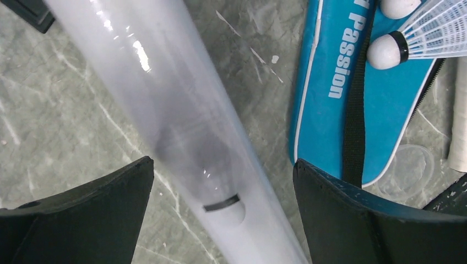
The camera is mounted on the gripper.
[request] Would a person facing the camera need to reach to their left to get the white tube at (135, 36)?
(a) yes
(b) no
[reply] b
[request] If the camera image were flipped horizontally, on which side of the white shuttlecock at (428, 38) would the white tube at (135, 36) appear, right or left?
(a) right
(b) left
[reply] a
